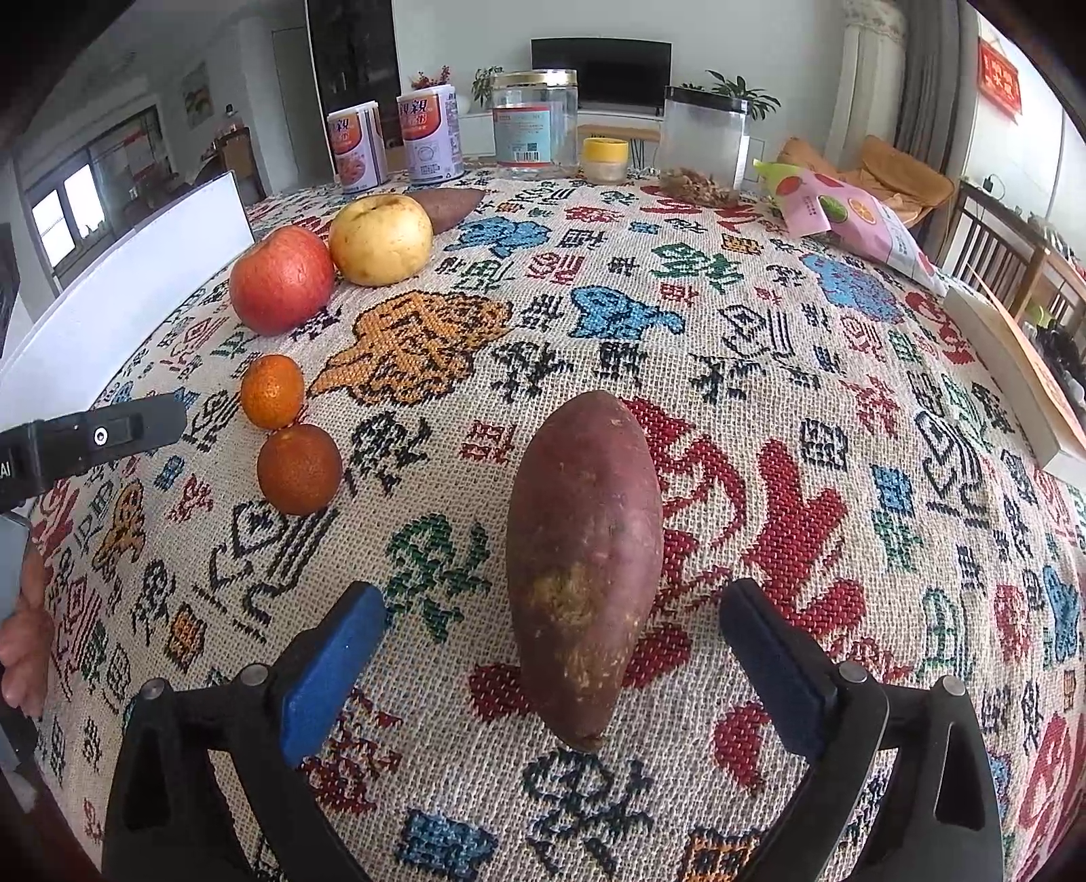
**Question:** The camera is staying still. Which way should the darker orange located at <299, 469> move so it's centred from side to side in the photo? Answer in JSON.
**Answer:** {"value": "right"}

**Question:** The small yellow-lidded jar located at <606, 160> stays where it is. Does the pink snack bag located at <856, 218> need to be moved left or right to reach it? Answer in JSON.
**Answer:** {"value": "left"}

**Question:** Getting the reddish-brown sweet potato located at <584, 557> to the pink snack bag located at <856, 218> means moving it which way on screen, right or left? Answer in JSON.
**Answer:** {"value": "right"}

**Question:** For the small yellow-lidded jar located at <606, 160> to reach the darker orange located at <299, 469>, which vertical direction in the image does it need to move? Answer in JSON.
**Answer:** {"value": "down"}

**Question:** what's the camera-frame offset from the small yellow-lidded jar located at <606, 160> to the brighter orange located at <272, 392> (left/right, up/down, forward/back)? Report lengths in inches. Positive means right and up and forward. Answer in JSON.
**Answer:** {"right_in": -7, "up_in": -11, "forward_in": -7}

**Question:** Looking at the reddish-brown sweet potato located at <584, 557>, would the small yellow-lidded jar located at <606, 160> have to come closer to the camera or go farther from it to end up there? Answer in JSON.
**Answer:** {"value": "closer"}

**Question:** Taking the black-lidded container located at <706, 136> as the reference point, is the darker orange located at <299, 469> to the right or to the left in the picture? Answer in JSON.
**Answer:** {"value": "left"}

